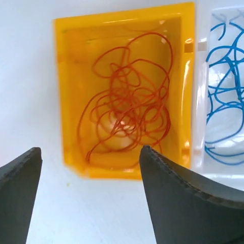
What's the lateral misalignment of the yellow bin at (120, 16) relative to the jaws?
Maybe 1.0 in to the right.
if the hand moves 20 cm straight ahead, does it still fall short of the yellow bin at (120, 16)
nope
